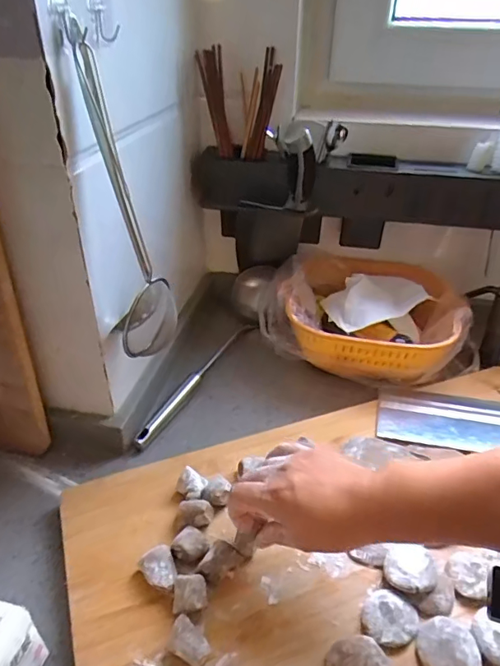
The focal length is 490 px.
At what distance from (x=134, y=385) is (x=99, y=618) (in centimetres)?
26.6

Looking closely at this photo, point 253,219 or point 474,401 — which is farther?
point 253,219

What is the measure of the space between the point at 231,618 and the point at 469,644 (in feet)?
0.592

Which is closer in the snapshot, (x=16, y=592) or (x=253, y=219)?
(x=16, y=592)

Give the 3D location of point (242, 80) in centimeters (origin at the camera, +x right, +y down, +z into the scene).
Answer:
(-1.0, -31.5, 61.2)

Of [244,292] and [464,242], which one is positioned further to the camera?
[244,292]

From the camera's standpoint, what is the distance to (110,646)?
37.2 cm

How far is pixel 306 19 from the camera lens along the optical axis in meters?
0.700

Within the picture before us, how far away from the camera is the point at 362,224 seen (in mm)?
702

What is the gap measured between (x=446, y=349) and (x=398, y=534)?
0.311m

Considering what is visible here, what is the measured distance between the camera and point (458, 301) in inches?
27.38

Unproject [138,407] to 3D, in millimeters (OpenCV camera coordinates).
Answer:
(-135, 90, 596)

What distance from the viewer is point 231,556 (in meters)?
0.419

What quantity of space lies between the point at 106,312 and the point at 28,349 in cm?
8.4

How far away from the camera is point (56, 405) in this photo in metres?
0.551

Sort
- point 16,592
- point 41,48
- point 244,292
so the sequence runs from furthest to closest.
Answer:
point 244,292
point 16,592
point 41,48

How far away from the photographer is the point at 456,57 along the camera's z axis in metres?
0.681

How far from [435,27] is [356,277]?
0.374 metres

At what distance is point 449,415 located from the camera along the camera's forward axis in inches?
22.89

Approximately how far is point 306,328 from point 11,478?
1.239 feet

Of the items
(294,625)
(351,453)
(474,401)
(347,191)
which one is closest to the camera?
(294,625)

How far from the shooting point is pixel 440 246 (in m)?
0.708

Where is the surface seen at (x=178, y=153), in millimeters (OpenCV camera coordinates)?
(-94, -235, 644)
